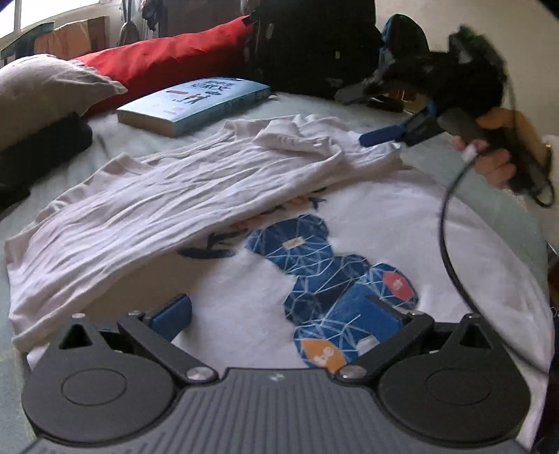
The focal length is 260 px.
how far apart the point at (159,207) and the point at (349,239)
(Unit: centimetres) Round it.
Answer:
16cm.
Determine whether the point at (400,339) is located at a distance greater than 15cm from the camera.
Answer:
No.
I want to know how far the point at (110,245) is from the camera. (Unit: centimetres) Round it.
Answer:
16cm.
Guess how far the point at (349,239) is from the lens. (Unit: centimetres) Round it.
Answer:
20cm.
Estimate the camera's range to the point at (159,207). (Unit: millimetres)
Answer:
199mm.
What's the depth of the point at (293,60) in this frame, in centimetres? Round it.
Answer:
52cm.
